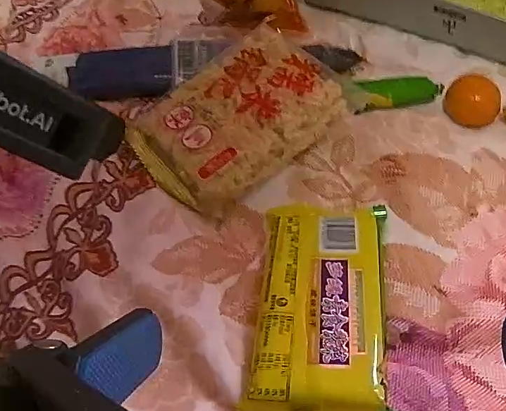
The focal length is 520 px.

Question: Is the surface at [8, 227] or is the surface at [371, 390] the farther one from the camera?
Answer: The surface at [8, 227]

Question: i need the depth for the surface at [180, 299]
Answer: 22.7 centimeters

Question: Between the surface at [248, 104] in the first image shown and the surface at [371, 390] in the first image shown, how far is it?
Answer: 15.9 centimeters

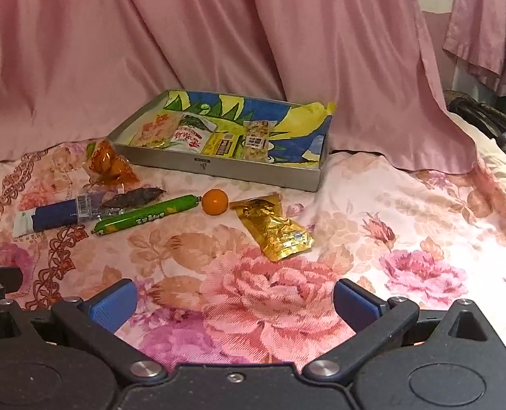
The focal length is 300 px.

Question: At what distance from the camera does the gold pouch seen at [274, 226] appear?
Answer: 36.0 centimeters

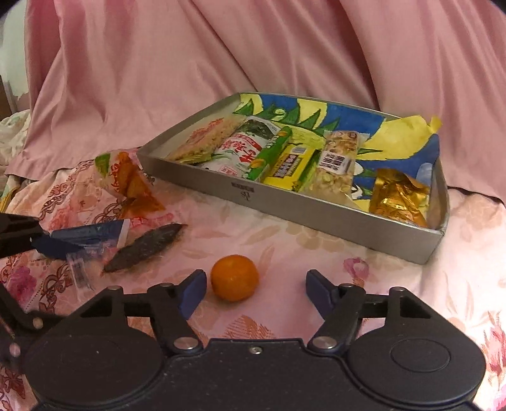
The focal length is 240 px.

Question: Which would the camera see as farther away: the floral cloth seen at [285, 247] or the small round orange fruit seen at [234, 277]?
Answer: The floral cloth

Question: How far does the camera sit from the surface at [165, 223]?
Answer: 22.8 centimeters

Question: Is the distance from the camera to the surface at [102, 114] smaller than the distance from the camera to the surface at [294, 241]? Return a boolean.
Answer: False

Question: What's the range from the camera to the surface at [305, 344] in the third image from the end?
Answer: 19.9 centimeters

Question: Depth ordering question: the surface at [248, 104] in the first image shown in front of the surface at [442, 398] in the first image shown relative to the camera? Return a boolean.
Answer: False

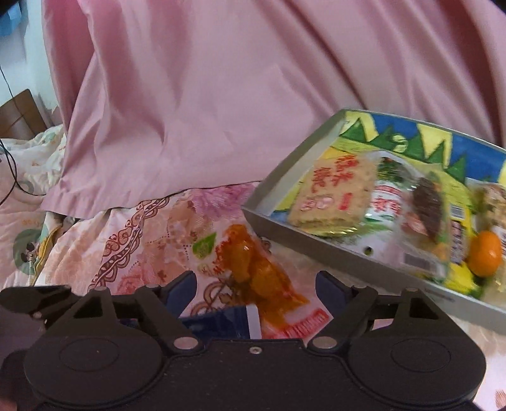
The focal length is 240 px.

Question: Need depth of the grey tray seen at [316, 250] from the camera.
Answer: 18.2 centimeters

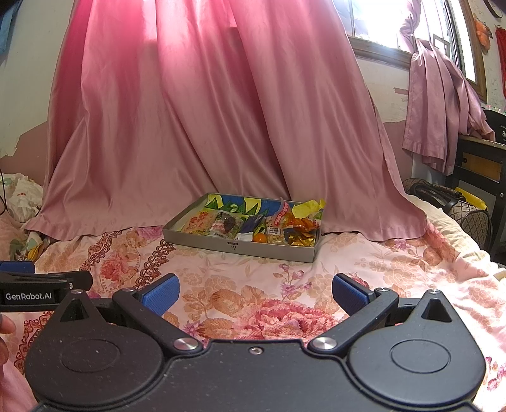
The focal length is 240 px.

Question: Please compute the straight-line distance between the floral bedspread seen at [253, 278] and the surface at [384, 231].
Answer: 35.5 centimeters

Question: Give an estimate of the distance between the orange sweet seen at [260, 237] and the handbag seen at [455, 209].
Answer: 57.2 centimeters

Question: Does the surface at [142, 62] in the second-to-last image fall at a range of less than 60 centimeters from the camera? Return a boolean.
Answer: True

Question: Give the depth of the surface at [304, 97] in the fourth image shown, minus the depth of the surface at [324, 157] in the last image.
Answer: -29.8 centimeters

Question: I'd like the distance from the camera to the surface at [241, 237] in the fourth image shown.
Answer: 17.4 centimeters

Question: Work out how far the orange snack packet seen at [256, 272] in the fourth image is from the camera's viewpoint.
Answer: 17.1 centimeters

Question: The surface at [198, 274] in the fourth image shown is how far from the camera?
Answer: 22.5 centimeters

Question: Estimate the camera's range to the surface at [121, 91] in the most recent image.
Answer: 57.0 centimeters

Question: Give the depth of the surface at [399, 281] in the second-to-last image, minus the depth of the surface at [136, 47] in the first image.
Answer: -19.8 centimeters

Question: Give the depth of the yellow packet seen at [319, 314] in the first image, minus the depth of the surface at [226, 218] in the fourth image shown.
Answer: -5.9 centimeters

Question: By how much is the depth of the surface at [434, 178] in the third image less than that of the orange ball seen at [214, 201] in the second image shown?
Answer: 18.6 centimeters

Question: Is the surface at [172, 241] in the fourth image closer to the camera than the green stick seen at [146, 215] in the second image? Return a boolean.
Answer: True

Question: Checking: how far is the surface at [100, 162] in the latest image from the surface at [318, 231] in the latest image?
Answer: 65.9 centimeters

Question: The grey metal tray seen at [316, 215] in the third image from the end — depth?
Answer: 18.3 centimeters

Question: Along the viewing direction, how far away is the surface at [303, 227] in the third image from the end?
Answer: 20.0 centimeters

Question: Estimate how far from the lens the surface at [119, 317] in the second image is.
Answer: 10.1 centimeters

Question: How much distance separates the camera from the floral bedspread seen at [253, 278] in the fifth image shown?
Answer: 43.7 centimeters

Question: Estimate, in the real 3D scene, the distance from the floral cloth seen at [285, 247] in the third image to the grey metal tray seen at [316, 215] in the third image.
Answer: 3.6 centimeters

